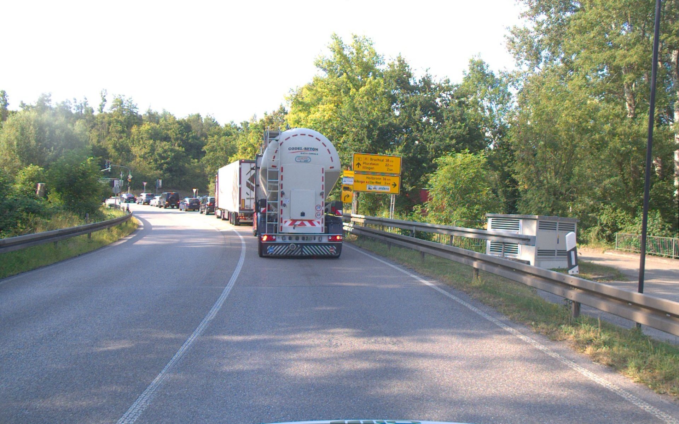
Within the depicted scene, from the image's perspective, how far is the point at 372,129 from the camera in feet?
123

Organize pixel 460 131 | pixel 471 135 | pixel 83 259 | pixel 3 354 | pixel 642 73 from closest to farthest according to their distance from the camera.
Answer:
pixel 3 354, pixel 83 259, pixel 642 73, pixel 460 131, pixel 471 135

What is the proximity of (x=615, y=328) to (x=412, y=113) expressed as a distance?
32.5 m

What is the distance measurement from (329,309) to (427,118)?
32.2 m

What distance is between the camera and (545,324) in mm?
7488

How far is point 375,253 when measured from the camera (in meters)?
19.2

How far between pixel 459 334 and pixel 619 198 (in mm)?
30472

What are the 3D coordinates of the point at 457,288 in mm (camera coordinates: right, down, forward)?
(2183, 1483, 11105)

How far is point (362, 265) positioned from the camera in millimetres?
15451

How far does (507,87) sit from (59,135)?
1691 inches

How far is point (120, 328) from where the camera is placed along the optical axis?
7.22m

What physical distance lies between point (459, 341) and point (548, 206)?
17.2 m

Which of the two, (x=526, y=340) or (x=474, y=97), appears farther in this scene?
(x=474, y=97)

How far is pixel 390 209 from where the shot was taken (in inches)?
1473

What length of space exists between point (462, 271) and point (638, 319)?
893cm

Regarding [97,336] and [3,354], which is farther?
[97,336]

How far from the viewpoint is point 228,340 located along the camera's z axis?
21.7ft

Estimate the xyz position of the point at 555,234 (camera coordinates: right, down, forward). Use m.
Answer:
(7.53, 0.88, 20.40)

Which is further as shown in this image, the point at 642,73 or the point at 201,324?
the point at 642,73

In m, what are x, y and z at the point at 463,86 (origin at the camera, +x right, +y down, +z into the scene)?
(8.92, -8.80, 43.06)

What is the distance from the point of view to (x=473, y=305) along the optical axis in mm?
9274

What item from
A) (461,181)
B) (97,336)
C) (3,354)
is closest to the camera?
(3,354)

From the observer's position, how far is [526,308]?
28.4ft
